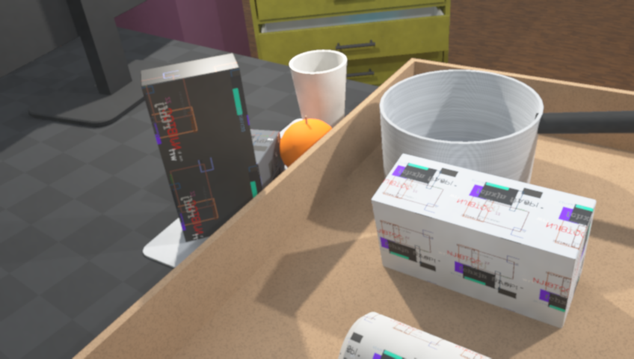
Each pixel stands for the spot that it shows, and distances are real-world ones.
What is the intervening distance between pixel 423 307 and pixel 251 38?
251.2cm

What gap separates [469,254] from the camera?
0.477m

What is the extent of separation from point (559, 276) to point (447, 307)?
0.106 meters

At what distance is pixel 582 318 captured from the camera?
485 millimetres

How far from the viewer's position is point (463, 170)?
1.650 ft

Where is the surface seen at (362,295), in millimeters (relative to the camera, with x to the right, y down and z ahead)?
(42, 107, 529)

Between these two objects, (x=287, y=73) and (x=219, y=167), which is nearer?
(x=219, y=167)

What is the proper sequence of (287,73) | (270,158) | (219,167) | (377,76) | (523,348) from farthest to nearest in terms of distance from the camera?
1. (377,76)
2. (287,73)
3. (270,158)
4. (219,167)
5. (523,348)

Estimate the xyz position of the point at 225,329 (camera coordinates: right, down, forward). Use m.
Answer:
(-0.081, 0.133, 0.510)

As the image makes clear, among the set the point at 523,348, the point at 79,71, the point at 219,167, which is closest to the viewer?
the point at 523,348

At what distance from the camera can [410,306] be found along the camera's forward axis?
1.683 ft

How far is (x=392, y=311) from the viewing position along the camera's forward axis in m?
0.510

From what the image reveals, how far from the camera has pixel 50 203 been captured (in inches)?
27.78

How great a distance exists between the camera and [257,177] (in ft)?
1.957

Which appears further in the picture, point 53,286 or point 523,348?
point 53,286

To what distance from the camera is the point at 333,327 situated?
501mm

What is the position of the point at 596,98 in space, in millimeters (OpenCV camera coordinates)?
(325, -95, 670)

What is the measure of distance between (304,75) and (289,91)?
21.0 centimetres

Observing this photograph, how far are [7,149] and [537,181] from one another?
2.362ft

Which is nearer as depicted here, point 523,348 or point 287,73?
point 523,348

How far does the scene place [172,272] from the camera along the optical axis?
0.471 metres

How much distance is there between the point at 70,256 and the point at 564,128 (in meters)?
0.530

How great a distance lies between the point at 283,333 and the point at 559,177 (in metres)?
0.365
